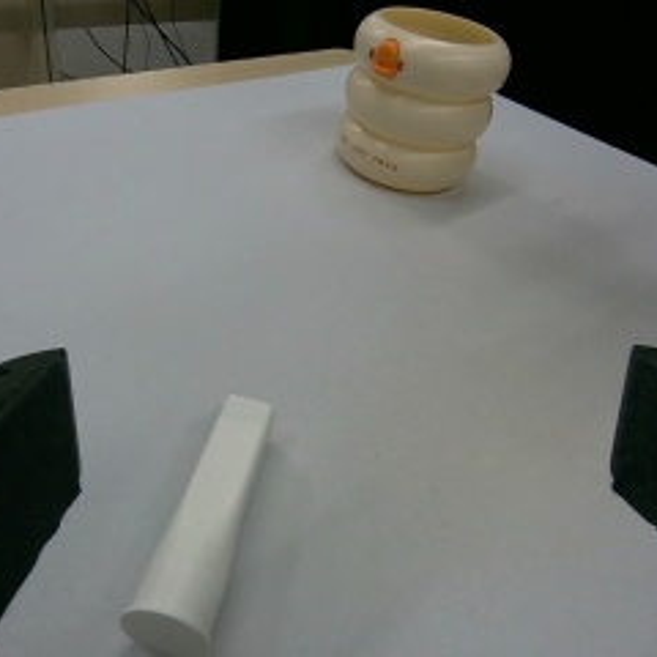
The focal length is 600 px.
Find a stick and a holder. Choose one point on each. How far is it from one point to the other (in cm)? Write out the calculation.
Stick: at (203, 524), depth ~ 19.1 cm
Holder: at (428, 102), depth ~ 37.5 cm
Difference in the image plane ~ 23.5 cm
Depth difference = 37.5 - 19.1 = 18.4 cm
Total distance = sqrt(difference in the image plane**2 + depth difference**2) = sqrt(23.5**2 + 18.4**2) = 29.8 cm
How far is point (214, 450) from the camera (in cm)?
21.5
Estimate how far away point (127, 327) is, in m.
0.283
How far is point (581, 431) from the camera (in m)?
0.274
